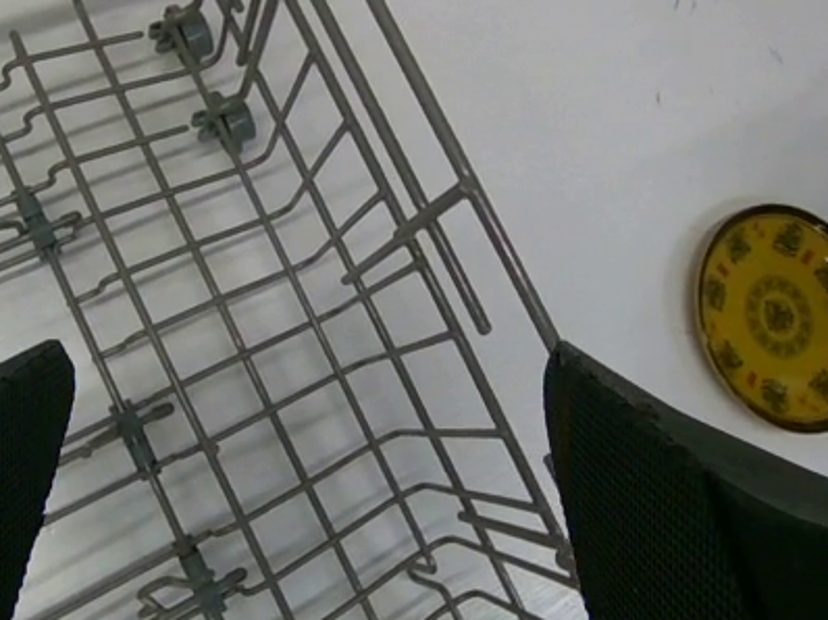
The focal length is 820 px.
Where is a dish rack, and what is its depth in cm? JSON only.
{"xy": [300, 504], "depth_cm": 42.8}
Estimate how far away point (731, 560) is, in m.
0.076
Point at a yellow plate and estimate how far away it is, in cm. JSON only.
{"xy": [799, 360], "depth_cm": 53.3}
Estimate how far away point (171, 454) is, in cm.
41.5
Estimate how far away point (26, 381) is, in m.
0.126
